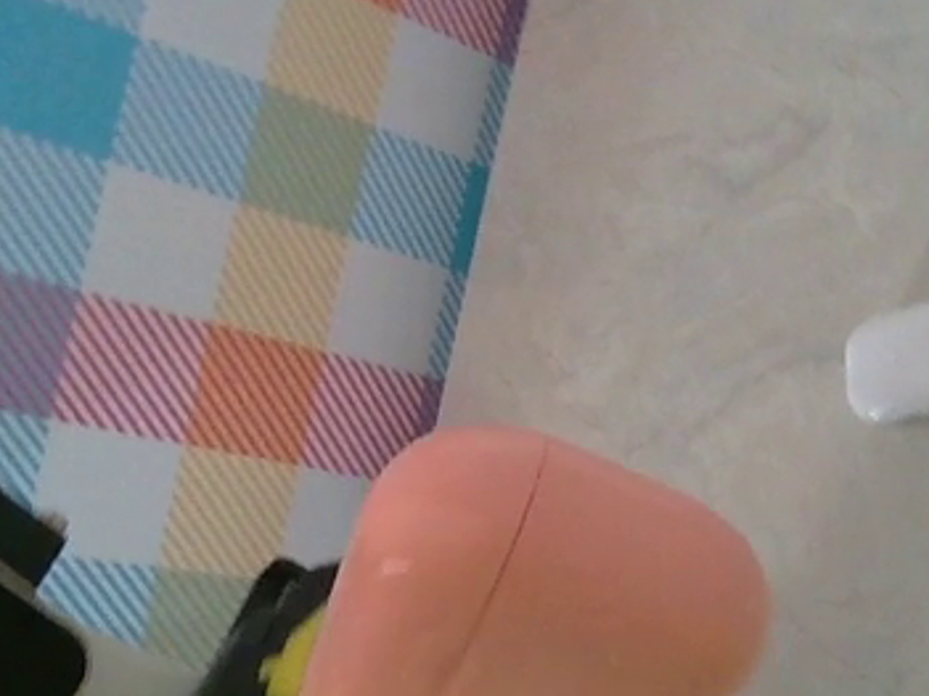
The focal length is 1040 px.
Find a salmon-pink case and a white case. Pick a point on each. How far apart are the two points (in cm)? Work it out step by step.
Salmon-pink case: at (530, 628), depth ≈ 10.1 cm
White case: at (917, 358), depth ≈ 40.3 cm
Gap in the image plane ≈ 15.8 cm
Depth gap = 40.3 - 10.1 = 30.2 cm
Distance = sqrt(gap in the image plane^2 + depth gap^2) = sqrt(15.8^2 + 30.2^2) = 34.1 cm
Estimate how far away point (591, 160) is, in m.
0.659
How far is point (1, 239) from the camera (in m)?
0.653
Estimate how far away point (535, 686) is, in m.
0.104
